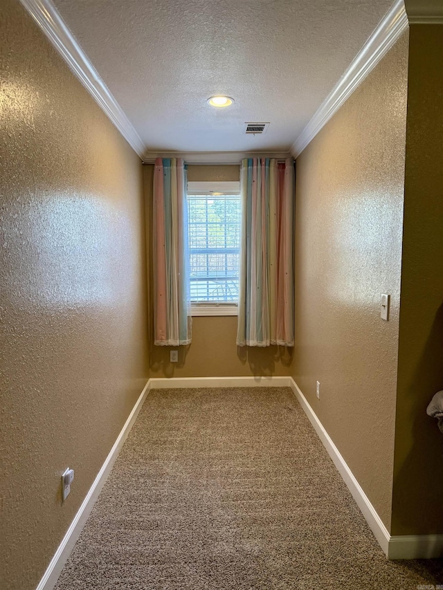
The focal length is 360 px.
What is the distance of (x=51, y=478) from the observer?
1.50 meters

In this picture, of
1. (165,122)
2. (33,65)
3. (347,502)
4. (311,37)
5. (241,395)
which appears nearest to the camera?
(33,65)

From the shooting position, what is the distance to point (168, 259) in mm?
3574

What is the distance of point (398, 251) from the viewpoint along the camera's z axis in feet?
4.97

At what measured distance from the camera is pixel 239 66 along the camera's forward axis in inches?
73.5

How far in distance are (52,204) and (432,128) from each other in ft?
5.22

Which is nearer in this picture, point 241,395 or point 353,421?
point 353,421

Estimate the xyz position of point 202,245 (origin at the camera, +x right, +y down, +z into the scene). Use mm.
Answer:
(-198, -518, 3725)

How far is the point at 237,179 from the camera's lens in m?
3.63

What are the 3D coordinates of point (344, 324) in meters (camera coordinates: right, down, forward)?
(0.74, 0.18, 2.17)

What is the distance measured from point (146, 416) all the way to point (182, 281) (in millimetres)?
1317

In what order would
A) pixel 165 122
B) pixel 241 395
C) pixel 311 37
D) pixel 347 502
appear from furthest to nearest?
1. pixel 241 395
2. pixel 165 122
3. pixel 347 502
4. pixel 311 37

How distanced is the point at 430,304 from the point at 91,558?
1867mm

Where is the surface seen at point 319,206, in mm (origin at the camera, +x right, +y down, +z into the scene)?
(736, -666, 2695)

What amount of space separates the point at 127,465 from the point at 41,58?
227 centimetres

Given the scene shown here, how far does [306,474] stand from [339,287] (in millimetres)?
1190

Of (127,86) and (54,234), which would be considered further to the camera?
(127,86)

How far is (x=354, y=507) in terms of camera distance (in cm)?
193

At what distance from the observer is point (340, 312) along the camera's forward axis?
222 centimetres

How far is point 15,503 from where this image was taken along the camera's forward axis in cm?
122

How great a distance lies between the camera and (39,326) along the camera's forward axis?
1.40 m

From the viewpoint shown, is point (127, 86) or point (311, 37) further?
point (127, 86)

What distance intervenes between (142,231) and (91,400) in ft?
6.39
